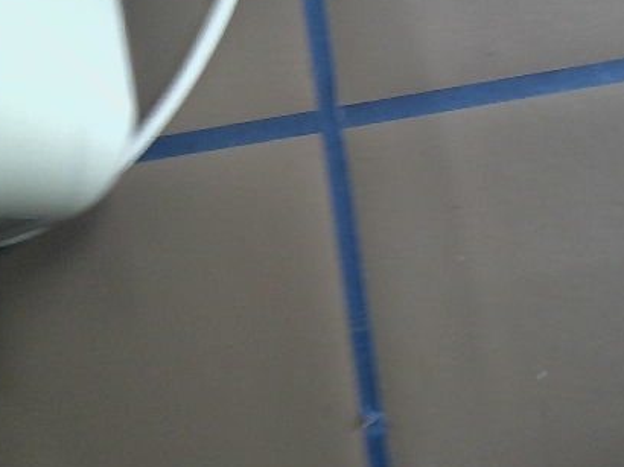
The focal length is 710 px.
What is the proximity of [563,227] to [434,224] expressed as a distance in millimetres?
57

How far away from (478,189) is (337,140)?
0.066 meters

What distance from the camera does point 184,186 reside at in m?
0.317

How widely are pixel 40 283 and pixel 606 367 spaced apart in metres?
0.253

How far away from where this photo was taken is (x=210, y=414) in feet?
1.041

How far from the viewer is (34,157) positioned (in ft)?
0.735

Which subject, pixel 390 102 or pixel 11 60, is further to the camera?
pixel 390 102

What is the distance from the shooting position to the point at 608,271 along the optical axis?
0.990 feet

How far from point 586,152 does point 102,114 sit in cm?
19.9

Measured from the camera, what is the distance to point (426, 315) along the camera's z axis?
1.013ft

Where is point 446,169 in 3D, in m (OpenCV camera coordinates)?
(0.059, -0.028, 0.307)

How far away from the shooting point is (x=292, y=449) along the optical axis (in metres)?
0.315

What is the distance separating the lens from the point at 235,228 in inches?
12.40

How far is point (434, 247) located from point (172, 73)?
5.39 inches

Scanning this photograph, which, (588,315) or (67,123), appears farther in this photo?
(588,315)

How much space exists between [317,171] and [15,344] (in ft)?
0.506

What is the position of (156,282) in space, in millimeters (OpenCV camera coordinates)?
(-68, 22, 318)

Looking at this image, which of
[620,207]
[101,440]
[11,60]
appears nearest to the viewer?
[11,60]

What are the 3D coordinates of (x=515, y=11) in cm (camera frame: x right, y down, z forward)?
(8.8, -9.6, 30.2)

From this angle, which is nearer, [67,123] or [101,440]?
[67,123]

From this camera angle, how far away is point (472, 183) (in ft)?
1.004

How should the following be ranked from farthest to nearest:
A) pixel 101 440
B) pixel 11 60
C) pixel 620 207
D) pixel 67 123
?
pixel 101 440, pixel 620 207, pixel 67 123, pixel 11 60

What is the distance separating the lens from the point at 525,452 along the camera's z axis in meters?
0.306
